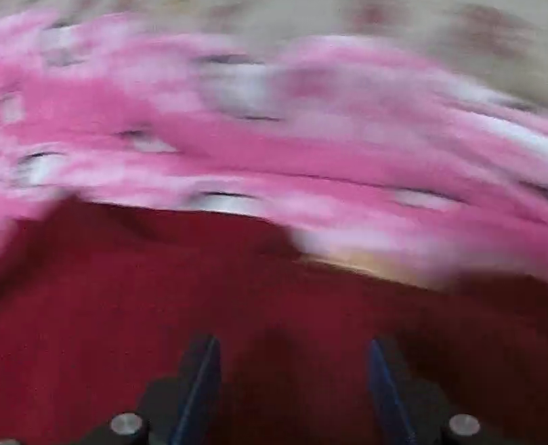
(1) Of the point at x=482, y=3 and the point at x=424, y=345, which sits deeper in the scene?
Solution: The farther one is the point at x=482, y=3.
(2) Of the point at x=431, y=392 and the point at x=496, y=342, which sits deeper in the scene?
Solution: The farther one is the point at x=496, y=342.
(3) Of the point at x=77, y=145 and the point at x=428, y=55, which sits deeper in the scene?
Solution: The farther one is the point at x=77, y=145.
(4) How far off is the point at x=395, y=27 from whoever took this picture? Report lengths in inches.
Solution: The point at x=395, y=27 sits about 7.6 inches away.
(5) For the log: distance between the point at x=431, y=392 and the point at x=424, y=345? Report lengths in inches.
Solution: ~1.6 inches
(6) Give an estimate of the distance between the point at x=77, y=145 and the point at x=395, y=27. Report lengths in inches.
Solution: About 10.0 inches.
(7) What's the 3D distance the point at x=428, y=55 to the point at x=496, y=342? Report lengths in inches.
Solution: The distance is about 5.4 inches.
